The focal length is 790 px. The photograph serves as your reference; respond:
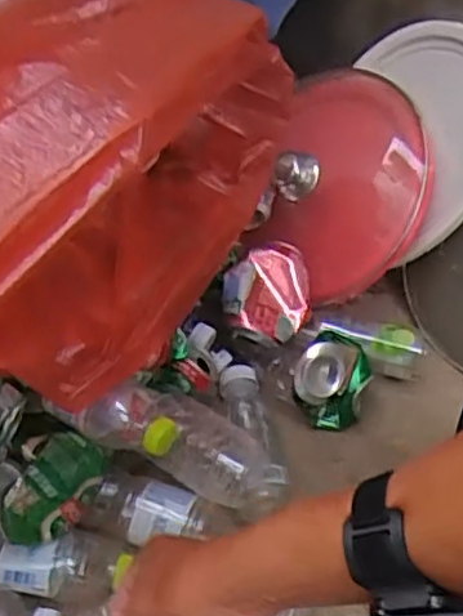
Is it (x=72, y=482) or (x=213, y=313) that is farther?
(x=213, y=313)

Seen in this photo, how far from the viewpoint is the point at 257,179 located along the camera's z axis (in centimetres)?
78.2

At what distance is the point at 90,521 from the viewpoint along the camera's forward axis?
0.741 m

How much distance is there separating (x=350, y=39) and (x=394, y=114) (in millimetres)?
131

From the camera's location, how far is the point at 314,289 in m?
0.842

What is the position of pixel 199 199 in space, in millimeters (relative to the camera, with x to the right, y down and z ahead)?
(-30, -104, 775)

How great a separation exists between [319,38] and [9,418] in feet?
1.920

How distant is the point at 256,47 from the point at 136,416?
337 millimetres

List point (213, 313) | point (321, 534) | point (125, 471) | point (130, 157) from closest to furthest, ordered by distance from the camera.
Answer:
point (321, 534), point (130, 157), point (125, 471), point (213, 313)

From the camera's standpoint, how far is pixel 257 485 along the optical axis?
725 mm

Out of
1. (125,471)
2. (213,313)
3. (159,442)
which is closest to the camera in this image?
(159,442)

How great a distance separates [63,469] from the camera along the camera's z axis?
68.0 centimetres

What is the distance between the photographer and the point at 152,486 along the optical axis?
72.6 centimetres

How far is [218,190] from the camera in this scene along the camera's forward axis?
78.8 centimetres

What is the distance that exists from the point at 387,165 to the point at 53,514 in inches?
22.48

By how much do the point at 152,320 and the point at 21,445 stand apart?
16.9cm

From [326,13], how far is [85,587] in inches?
26.85

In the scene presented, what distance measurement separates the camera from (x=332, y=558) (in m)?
0.405

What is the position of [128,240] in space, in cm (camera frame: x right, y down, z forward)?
(-9.4, -6.1, 74.5)

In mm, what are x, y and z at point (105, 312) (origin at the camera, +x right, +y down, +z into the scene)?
(-106, 5, 674)

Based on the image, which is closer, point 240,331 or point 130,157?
point 130,157

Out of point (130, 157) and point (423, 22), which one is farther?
point (423, 22)

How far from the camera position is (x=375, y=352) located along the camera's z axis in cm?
85.3
